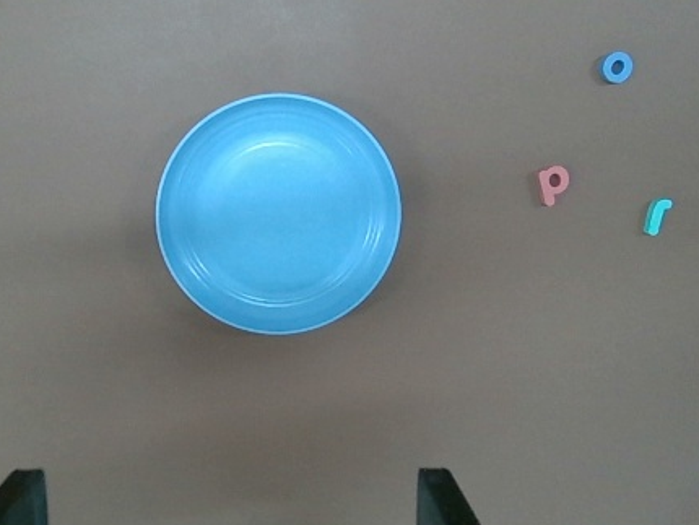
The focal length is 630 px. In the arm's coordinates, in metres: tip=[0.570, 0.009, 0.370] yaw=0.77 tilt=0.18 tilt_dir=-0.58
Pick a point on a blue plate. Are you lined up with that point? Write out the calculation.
Blue plate: pixel (277, 200)
Going straight down, the gripper lands at: (242, 204)
Error right in the image ≈ 0.029 m
Error up in the image ≈ 0.001 m
Image right, in the arm's axes = (cos(yaw), sin(yaw)) = (cos(0.77), sin(0.77)) = (0.718, 0.696)
Image up, in the arm's axes = (-sin(yaw), cos(yaw)) = (-0.696, 0.718)
Move = error right × image right + error up × image up = 0.029 × (0.718, 0.696) + 0.001 × (-0.696, 0.718) = (0.020, 0.021) m
Target = tip + move = (0.570, 0.009) + (0.020, 0.021) = (0.590, 0.030) m
Length of the move = √(0.020² + 0.021²) = 0.029 m
Lined up (within 0.02 m)? 0.029 ≥ 0.02, so no
